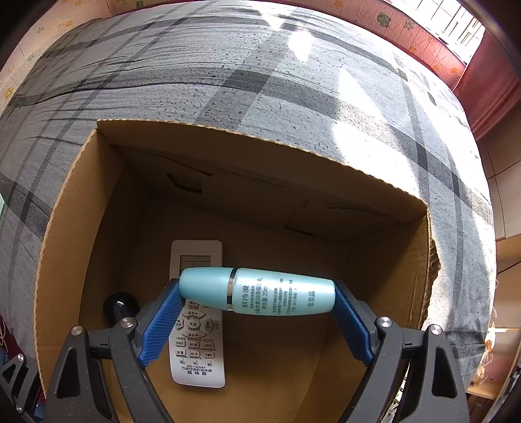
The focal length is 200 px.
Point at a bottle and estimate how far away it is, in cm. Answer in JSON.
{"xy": [246, 291], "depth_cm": 9.8}
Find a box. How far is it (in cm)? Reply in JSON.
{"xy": [143, 185], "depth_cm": 16.3}
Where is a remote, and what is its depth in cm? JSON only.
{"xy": [196, 336], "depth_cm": 13.9}
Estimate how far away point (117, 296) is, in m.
0.14
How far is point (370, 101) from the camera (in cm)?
25.3
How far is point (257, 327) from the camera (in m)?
0.17
